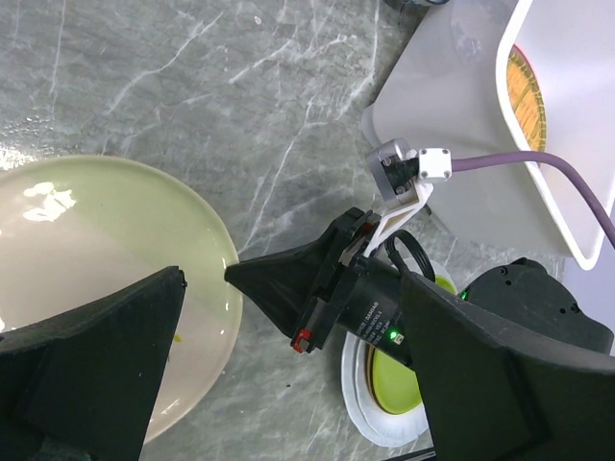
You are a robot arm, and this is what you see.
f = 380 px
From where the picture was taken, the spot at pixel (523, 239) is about 15.5 inches away.
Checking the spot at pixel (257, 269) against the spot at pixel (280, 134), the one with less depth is the spot at pixel (257, 269).
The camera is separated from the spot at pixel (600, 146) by 18.4 inches.
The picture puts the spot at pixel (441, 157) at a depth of 8.5 inches.
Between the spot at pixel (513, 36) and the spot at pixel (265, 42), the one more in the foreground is the spot at pixel (513, 36).
